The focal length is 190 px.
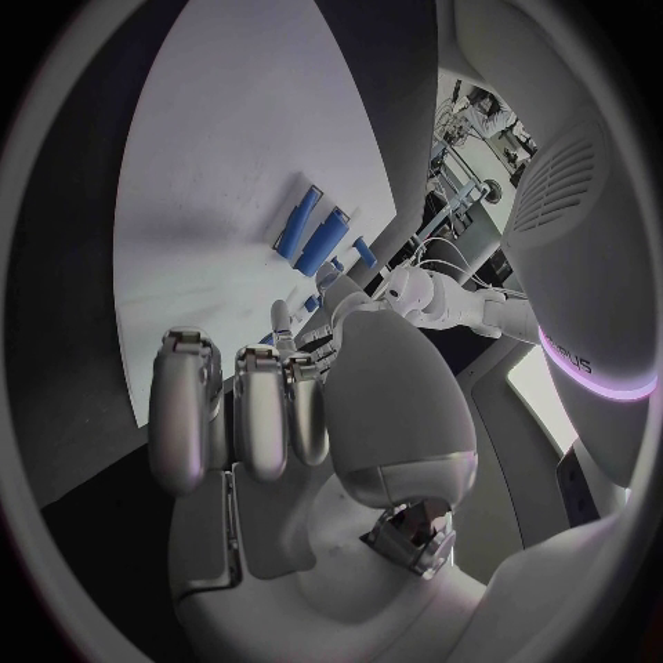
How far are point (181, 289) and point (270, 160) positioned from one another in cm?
10.0

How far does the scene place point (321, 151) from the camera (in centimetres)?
11.7

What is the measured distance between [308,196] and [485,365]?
10.626ft

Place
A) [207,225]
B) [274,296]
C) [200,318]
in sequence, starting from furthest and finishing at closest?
[274,296] → [200,318] → [207,225]

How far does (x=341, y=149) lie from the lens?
12.8cm

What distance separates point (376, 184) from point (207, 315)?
0.232 meters

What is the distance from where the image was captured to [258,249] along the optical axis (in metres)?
0.155

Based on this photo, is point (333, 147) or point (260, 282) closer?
point (333, 147)

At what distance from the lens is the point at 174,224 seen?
7.9cm

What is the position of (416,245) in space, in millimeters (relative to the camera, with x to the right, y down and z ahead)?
(681, -525, 1259)

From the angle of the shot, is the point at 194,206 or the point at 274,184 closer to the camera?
the point at 194,206

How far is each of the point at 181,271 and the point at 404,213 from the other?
43.0cm

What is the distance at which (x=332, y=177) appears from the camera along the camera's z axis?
5.78 inches

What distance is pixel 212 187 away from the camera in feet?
0.271

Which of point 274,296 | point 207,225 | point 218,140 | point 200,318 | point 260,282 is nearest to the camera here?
point 218,140

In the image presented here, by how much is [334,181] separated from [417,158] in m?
0.179

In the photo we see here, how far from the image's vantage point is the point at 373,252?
42.9 cm

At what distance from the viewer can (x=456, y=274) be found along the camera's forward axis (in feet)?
4.298

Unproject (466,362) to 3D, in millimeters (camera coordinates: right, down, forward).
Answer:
(2315, 414, 2565)

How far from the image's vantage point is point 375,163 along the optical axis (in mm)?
170

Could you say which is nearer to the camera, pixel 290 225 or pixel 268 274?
pixel 290 225

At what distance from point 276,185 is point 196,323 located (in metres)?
0.128

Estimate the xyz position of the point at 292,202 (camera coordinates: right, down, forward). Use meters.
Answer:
(-0.027, -0.082, 0.133)
